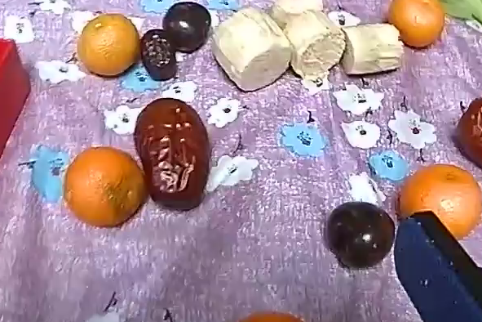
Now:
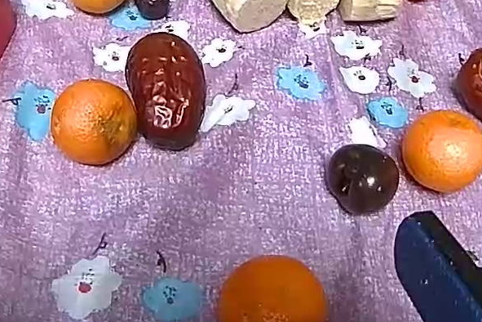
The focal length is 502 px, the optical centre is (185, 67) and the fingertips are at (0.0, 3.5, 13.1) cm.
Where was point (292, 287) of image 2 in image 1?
out of view
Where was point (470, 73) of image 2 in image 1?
[469, 124]
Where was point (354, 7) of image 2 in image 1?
[356, 62]
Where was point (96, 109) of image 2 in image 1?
[105, 176]
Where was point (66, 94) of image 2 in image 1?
[77, 161]
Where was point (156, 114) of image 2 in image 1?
[162, 179]
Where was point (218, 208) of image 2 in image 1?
[222, 266]
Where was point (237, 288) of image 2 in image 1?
out of view
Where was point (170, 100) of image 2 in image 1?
[176, 165]
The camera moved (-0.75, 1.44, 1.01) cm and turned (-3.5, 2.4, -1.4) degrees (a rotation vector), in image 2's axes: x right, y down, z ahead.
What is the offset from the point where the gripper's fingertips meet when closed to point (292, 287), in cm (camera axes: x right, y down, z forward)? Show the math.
Same point in image 1: out of view, so can't triangulate
Estimated depth ≈ 13.8 cm
Right of the camera ≈ 3.2 cm
Down from the camera ≈ 6.6 cm
From the fingertips = (right, down, depth) − fingertips = (3.2, 6.6, 13.8) − (0.0, 3.5, 13.1) = (3.2, 3.1, 0.7) cm
Between the fingers? no
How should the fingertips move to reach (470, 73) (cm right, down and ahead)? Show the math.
Same point in image 1: (469, 124)
Lens distortion: large, but it has little effect on this depth
Without the rotation = (469, 124) rotated by (3.5, -2.4, 1.4) degrees = (439, 99)
Parallax in x = 439 − 470 = -31 px
Pixels from centre = 439 − 185 = 254 px
Depth = (focal length × move right − pixels from centre × move ahead) / parallax = (502 × (-0.75) − 254 × 1.01) / (-31) = (-376.5 − 256.54) / (-31) = -633.04 / (-31) = 20.4 cm
Right of the camera ≈ 13.1 cm
Down from the camera ≈ 0.3 cm
From the fingertips = (right, down, depth) − fingertips = (13.1, 0.3, 20.4) − (0.0, 3.5, 13.1) = (13.1, -3.2, 7.3) cm
Between the fingers? no
